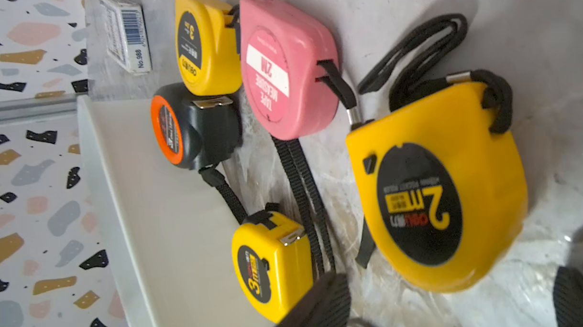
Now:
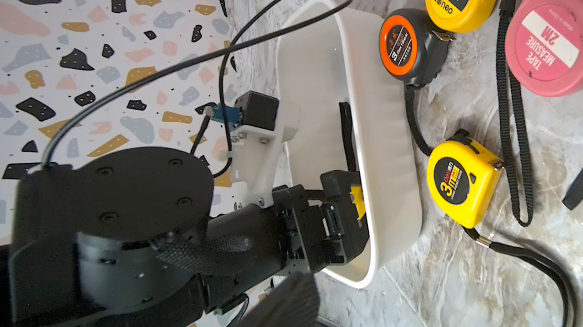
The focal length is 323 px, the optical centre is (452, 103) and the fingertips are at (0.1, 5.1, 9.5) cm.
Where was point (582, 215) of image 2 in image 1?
[383, 269]
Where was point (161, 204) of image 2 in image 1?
out of view
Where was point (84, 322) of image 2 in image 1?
out of view
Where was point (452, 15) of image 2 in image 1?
[197, 76]
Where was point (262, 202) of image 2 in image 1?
out of view
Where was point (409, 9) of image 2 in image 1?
[168, 85]
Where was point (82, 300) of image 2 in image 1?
out of view
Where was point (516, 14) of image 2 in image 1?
[242, 53]
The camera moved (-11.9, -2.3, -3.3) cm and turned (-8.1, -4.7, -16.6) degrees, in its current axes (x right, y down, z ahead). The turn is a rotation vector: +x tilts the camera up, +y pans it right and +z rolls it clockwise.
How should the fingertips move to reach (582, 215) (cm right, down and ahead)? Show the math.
Same point in image 1: (383, 269)
Lens distortion: small
Corrected for the turn = (383, 269) rotated by (8.1, 4.7, 16.6) degrees = (378, 193)
Disparity in x = 378 - 582 = -204 px
Pixels from centre = 378 - 452 = -74 px
Depth = (focal length * move right - pixels from centre * move ahead) / disparity = (323 * (-11.9) - (-74) * (-3.3)) / (-204) = (-3843.7 - 244.2) / (-204) = -4087.9 / (-204) = 20.0 cm
Right of the camera ≈ 8.1 cm
Down from the camera ≈ 6.5 cm
Offset = (right, down, depth) - fingertips = (8.1, 6.5, 20.0) - (0.1, 5.1, 9.5) = (8.0, 1.4, 10.5) cm
If I closed now, would that point be between the fingertips? no
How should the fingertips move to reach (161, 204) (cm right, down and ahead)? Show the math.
Same point in image 1: out of view, so can't triangulate
Depth by eye ≈ 16.2 cm
Right of the camera ≈ -14.6 cm
Down from the camera ≈ 4.8 cm
Offset = (right, down, depth) - fingertips = (-14.6, 4.8, 16.2) - (0.1, 5.1, 9.5) = (-14.7, -0.3, 6.7) cm
If I closed now, would that point be between the fingertips? no
